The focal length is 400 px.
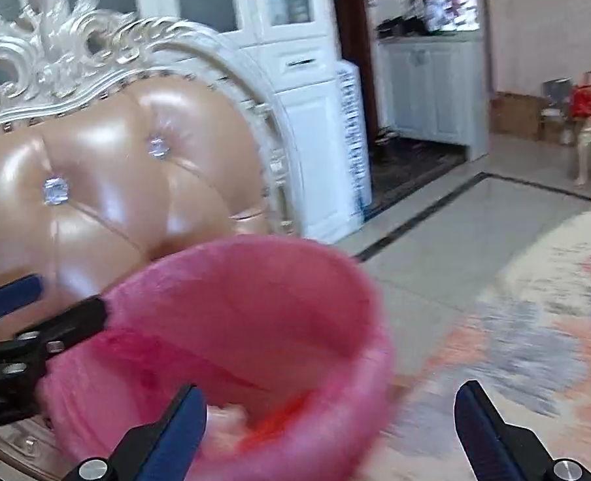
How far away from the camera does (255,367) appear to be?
15.29 inches

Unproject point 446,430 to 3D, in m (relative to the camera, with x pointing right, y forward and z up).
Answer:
(0.083, 0.195, -0.105)

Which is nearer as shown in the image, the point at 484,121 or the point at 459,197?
the point at 459,197

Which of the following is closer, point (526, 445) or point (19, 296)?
point (526, 445)

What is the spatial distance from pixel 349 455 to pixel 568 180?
9.630 feet

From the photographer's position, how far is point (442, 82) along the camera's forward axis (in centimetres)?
276.2

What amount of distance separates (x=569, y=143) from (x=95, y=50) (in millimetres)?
3837

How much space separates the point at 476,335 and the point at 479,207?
216.6 cm

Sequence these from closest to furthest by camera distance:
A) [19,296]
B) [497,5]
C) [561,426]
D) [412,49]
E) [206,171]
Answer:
[561,426]
[19,296]
[206,171]
[412,49]
[497,5]

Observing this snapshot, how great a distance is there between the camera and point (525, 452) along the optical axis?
69 mm

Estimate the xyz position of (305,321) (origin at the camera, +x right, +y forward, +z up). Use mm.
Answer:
(9, 353, -72)

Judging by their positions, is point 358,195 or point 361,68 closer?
point 358,195

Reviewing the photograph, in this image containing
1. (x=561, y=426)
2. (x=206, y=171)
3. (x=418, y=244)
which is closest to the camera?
(x=561, y=426)

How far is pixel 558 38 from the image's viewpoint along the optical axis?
2.831 meters

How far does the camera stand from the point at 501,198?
224.4cm

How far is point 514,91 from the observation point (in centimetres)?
341.9

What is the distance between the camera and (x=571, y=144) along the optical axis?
9.833 ft

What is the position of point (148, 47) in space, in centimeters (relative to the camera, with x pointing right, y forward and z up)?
(-18.3, 43.2, 23.9)

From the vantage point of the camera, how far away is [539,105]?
312.6 centimetres

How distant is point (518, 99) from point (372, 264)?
268.5 centimetres

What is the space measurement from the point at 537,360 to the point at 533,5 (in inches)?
160.92

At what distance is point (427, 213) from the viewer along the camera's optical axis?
220.0 cm

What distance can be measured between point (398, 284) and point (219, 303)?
1.388m
